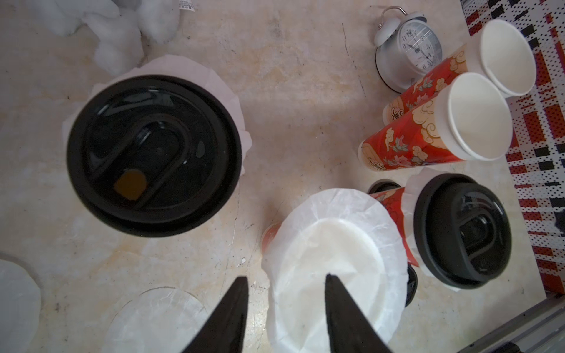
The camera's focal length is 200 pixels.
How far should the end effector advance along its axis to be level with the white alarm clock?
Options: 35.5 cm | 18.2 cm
35.5 cm

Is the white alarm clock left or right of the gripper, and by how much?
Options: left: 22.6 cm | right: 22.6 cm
right: 22.6 cm

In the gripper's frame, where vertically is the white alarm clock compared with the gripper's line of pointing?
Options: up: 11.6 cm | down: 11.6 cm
up: 11.6 cm

